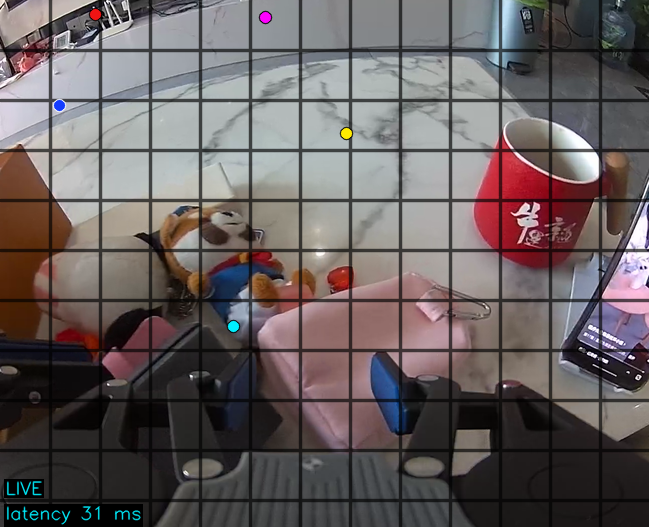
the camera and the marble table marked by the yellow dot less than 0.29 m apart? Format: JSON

{"answer": false}

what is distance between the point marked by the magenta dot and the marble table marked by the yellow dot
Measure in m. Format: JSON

{"answer_m": 1.4}

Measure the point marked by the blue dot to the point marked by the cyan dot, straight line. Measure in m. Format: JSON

{"answer_m": 2.0}

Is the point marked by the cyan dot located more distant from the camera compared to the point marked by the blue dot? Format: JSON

{"answer": false}

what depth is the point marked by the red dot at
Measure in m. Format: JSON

{"answer_m": 1.3}

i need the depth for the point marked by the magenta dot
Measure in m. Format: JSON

{"answer_m": 1.4}

